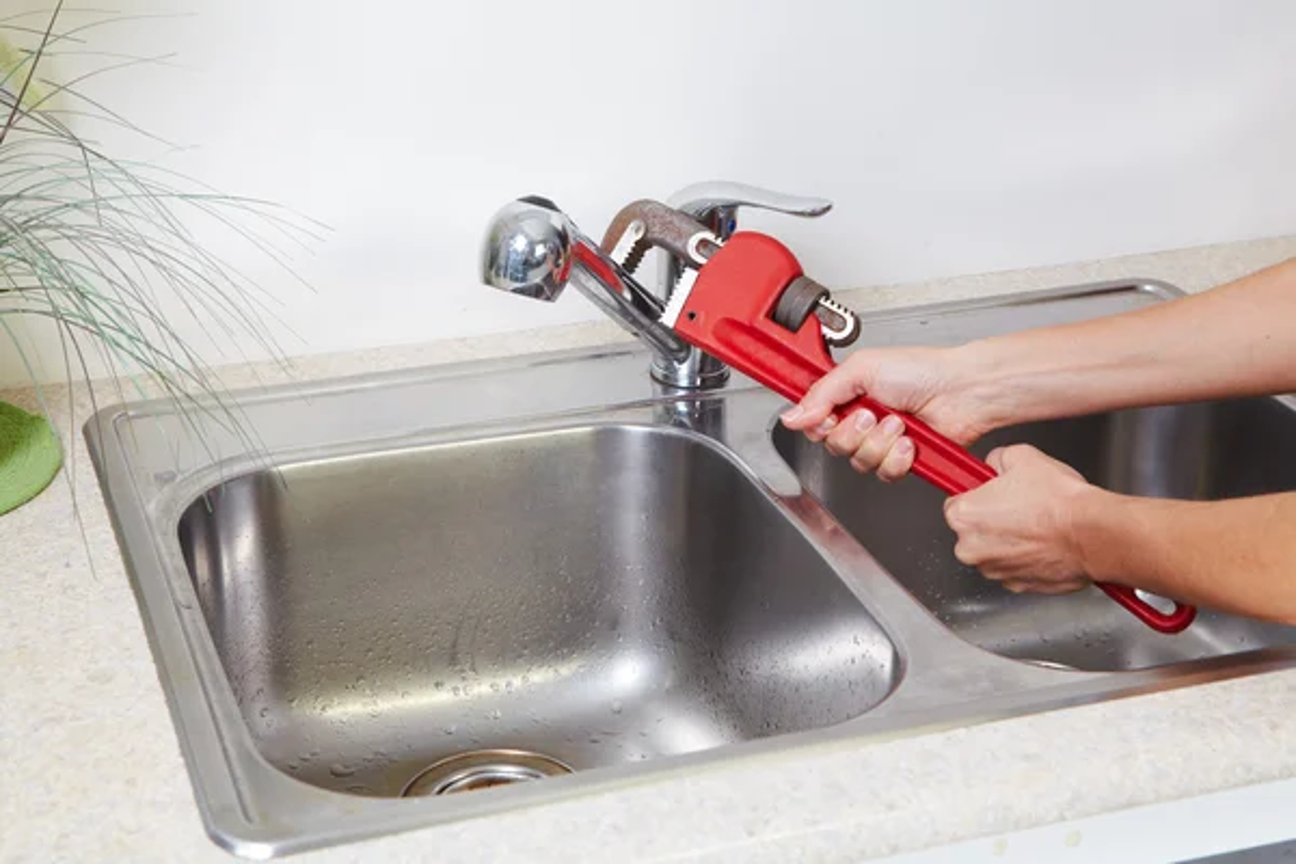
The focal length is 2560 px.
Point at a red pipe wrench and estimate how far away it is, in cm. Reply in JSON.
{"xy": [791, 357], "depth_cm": 156.9}
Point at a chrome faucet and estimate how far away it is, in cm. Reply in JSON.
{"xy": [603, 281], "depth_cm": 157.5}
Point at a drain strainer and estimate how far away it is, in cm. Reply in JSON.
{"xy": [482, 772], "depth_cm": 158.4}
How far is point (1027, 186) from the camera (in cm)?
185.2
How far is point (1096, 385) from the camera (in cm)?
159.6
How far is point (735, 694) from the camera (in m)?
1.616
